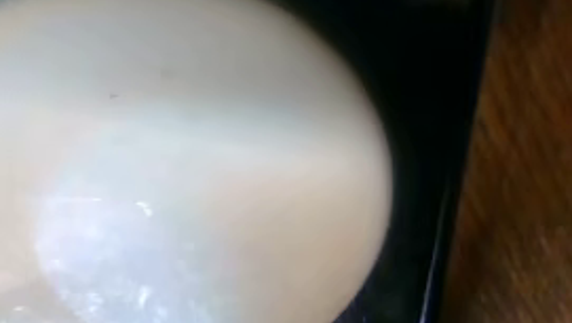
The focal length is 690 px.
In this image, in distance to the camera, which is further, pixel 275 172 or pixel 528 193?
pixel 528 193

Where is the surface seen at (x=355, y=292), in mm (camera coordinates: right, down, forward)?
(7, 15, 81)

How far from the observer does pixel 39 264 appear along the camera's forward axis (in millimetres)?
71

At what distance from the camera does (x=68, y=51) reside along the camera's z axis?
6.1 centimetres

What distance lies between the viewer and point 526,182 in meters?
0.091

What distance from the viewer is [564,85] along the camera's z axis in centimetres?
8.5

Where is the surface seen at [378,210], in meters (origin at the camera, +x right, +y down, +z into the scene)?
(0.009, 0.005, 0.075)

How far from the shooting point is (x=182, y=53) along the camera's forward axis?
0.063m

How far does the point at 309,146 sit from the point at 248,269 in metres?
0.016

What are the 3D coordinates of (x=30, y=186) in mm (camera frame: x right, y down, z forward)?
(-26, 3, 66)

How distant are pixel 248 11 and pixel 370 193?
0.023 metres

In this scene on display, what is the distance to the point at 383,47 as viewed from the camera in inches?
2.68

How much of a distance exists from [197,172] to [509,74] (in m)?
0.038

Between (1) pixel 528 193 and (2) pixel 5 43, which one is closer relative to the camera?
(2) pixel 5 43

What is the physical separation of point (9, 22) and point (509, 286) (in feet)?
0.245

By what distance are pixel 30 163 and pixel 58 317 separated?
0.066ft

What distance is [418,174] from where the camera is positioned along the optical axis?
76 millimetres

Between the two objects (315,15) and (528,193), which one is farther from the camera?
(528,193)

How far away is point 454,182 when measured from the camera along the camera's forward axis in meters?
0.080

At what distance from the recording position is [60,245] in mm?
70

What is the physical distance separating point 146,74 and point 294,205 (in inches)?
0.83
